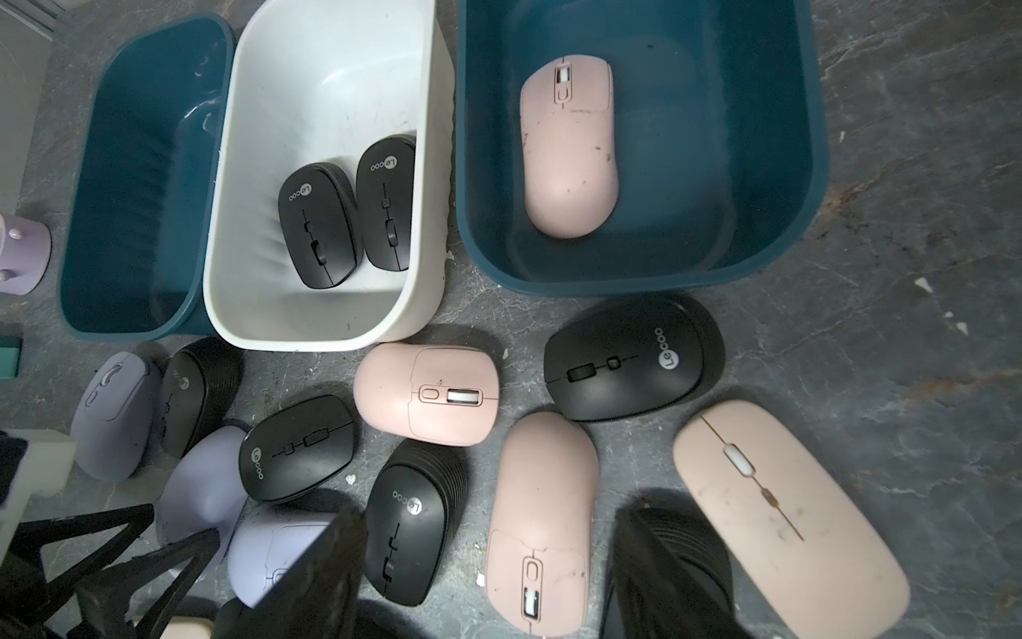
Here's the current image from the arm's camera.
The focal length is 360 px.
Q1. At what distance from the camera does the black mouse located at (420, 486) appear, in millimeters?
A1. 216 mm, roughly.

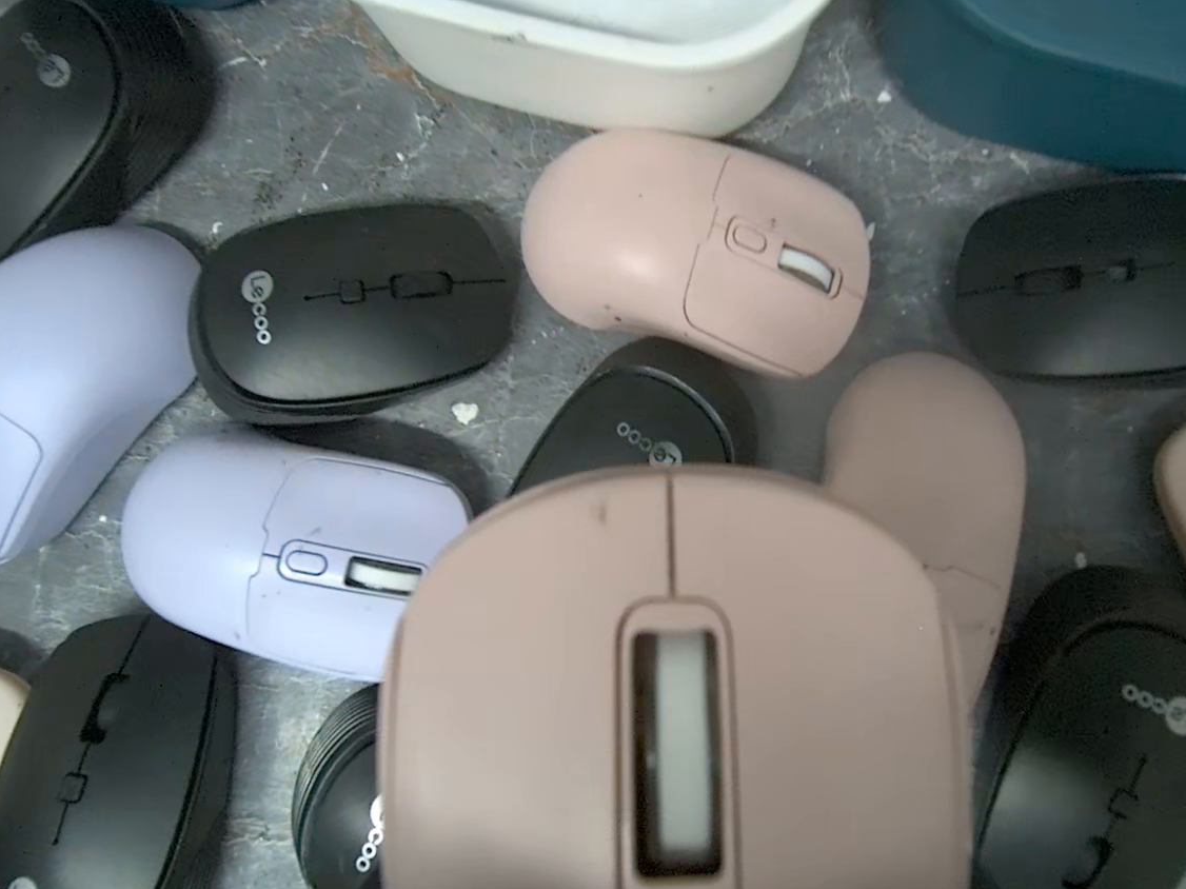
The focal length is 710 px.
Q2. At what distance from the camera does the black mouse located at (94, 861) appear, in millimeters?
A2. 193 mm, roughly.

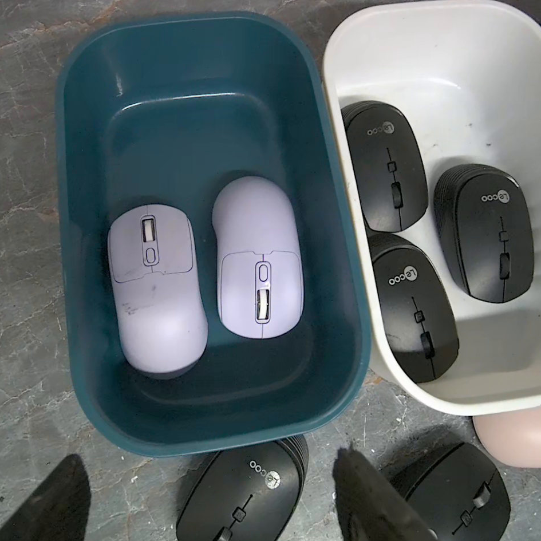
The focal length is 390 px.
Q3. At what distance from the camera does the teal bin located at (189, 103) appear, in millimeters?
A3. 303 mm, roughly.

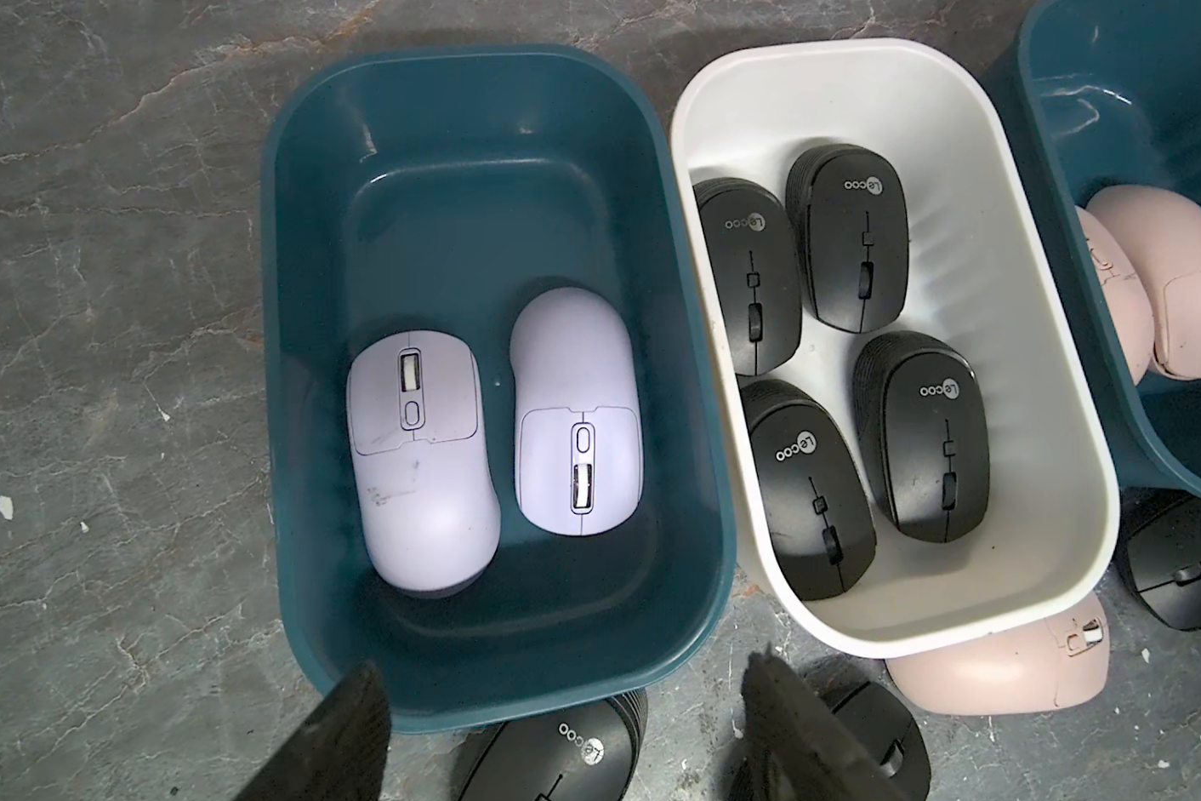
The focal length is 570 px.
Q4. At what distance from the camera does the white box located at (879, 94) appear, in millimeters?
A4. 293 mm, roughly.

